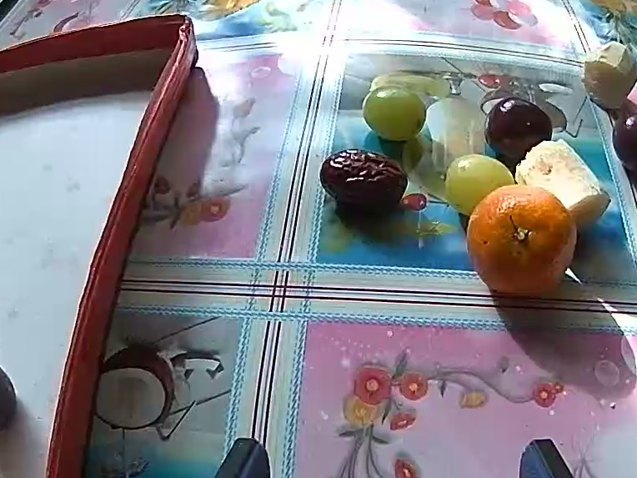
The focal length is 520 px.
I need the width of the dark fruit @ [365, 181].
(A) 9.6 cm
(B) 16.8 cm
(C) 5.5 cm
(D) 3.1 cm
(D)
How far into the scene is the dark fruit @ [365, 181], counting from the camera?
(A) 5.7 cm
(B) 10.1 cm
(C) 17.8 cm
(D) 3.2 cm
(C)
